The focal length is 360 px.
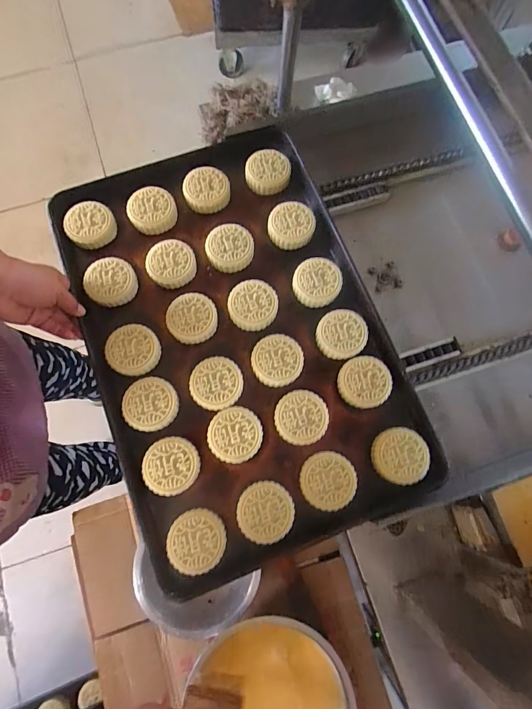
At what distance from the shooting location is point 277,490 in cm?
46.6

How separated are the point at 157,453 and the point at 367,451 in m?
0.282

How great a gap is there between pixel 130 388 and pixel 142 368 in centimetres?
3.2

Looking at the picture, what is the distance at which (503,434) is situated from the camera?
0.565 metres

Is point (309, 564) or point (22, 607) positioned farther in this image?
point (22, 607)

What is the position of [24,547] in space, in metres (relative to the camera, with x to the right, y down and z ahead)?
(-0.735, 0.588, 1.103)

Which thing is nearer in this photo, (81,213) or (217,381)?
(217,381)

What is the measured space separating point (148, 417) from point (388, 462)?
32.3 centimetres

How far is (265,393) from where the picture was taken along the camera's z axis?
1.694 feet

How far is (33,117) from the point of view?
1.582 metres

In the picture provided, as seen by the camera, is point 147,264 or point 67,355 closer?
point 147,264

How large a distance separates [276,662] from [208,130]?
2.778 ft

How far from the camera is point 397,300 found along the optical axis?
0.733 metres

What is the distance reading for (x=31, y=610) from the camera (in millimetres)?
1088

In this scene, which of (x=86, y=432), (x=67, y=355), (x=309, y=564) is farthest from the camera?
(x=86, y=432)

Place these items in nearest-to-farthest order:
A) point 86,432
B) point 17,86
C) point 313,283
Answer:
1. point 313,283
2. point 86,432
3. point 17,86

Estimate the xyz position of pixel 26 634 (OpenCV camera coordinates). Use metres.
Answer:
(-0.707, 0.825, 1.069)

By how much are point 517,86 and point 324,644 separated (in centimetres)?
73.9

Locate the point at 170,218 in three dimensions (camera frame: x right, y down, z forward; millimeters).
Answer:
(-149, -212, 566)

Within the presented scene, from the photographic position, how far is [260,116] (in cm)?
62.5

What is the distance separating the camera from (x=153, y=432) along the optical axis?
0.501 m

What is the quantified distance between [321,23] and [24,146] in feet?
4.470

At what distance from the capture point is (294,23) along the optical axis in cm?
52.1
